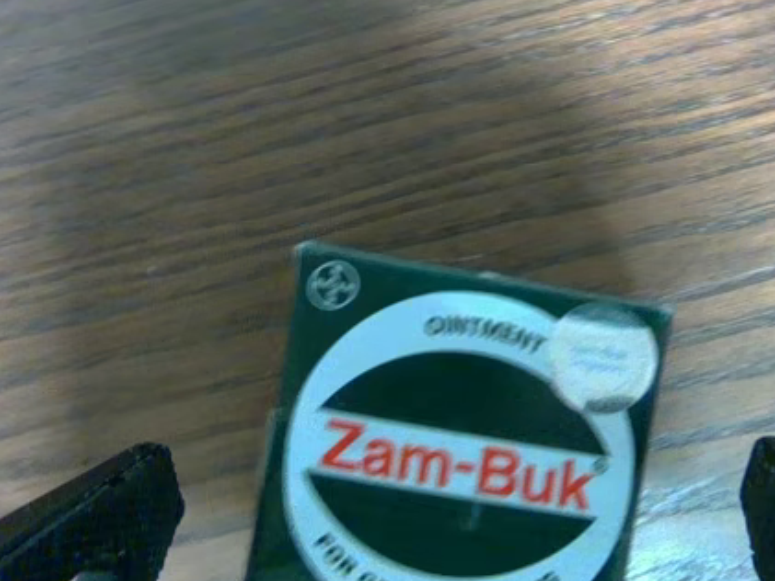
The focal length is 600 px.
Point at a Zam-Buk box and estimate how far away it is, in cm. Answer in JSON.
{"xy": [455, 451], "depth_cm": 9.4}
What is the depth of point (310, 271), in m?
0.10
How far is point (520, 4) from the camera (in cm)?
12.6
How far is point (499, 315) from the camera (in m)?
0.10
